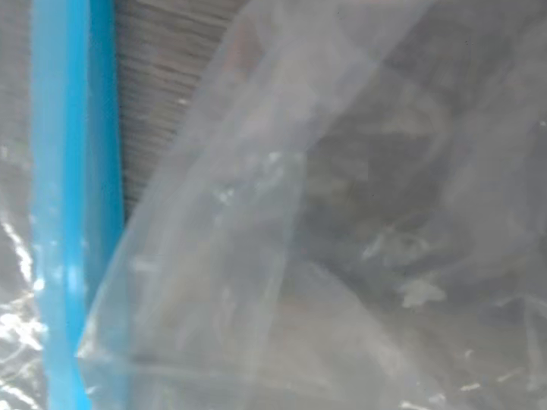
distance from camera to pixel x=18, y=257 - 5.2 inches
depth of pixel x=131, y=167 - 4.8 inches
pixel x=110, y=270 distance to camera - 5.0 inches
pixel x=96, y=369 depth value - 5.3 inches
